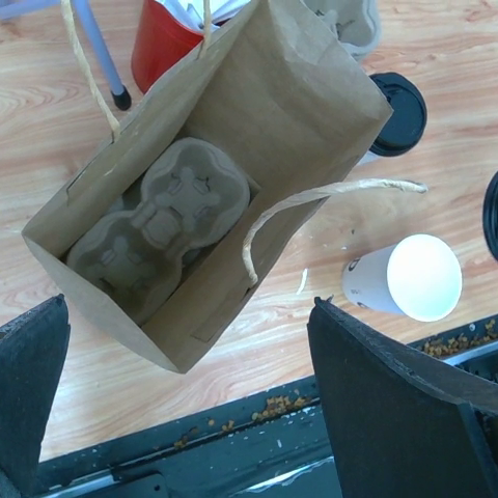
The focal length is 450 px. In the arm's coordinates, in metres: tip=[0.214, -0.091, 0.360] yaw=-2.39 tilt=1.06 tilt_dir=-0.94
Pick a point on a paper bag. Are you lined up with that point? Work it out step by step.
Paper bag: at (284, 104)
Spot straight below the gripper: (119, 317)
Error right in the image ≈ 0.107 m
Error up in the image ≈ 0.161 m
Image right, in the arm's axes = (cos(yaw), sin(yaw)) = (cos(-2.39), sin(-2.39)) = (-0.731, -0.683)
Image up, in the arm's axes = (-sin(yaw), cos(yaw)) = (0.683, -0.731)
Move = error right × image right + error up × image up = 0.107 × (-0.731, -0.683) + 0.161 × (0.683, -0.731) = (0.032, -0.191) m
New position = tip + move = (0.214, -0.091) + (0.032, -0.191) = (0.246, -0.282) m
Distance to move = √(0.032² + (-0.191)²) = 0.194 m
Lined up (within 0.02 m)? 0.194 ≥ 0.02, so no
